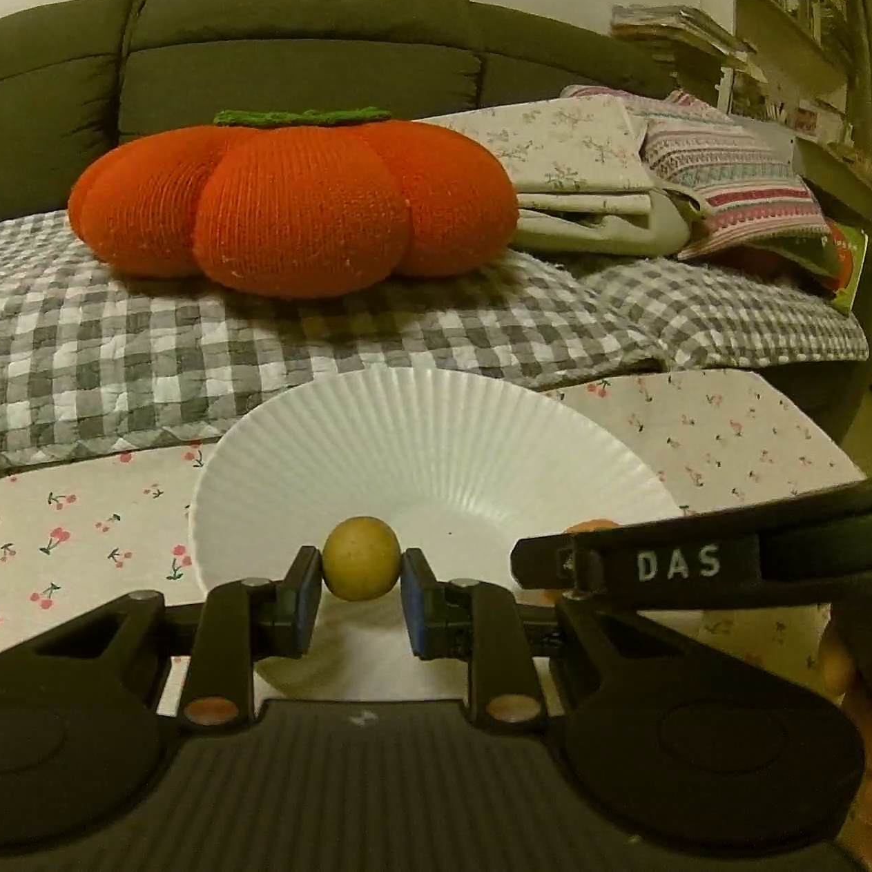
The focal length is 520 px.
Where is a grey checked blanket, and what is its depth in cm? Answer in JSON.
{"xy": [32, 359], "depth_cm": 25.5}
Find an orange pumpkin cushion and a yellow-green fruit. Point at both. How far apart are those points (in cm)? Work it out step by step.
Orange pumpkin cushion: pixel (286, 212), depth ≈ 25.4 cm
Yellow-green fruit: pixel (362, 552), depth ≈ 13.9 cm
Offset in the image plane ≈ 15.6 cm
Depth offset = 25.4 − 13.9 = 11.5 cm
Total distance = √(offset in the image plane² + depth offset²) = √(15.6² + 11.5²) = 19.4 cm
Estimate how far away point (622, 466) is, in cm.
23.0
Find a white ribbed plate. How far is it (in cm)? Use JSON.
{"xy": [470, 464], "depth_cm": 25.3}
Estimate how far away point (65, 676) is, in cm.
6.1
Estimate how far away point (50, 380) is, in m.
0.253
